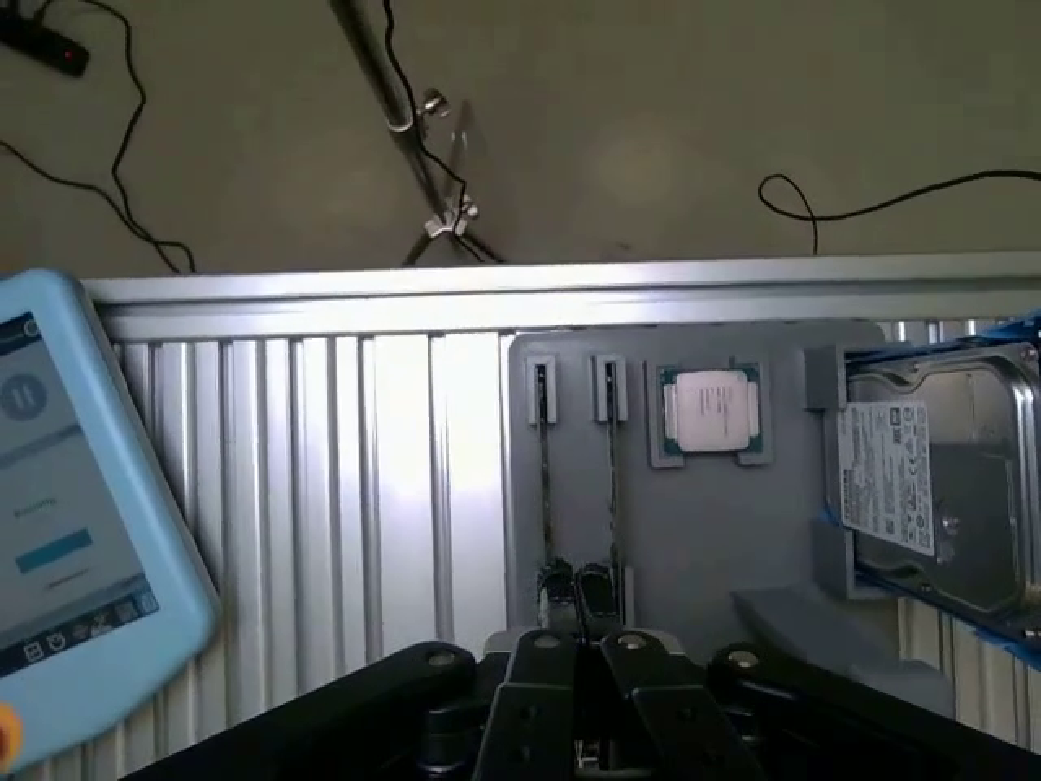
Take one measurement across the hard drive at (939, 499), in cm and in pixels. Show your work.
Physical span: about 10.0 cm
Endpoints: (939, 350), (939, 606)
Apparent span = 606 - 350 = 256 px
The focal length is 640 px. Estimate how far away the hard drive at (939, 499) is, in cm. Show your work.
Distance from the camera = focal length * physical span / apparent span = 640 * 10.0 / 256 = 25.0 cm
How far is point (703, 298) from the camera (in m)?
0.361
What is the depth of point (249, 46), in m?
1.232
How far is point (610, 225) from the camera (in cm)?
119.6
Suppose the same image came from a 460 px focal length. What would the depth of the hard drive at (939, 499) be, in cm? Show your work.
Distance from the camera = focal length * physical span / apparent span = 460 * 10.0 / 256 = 18.0 cm
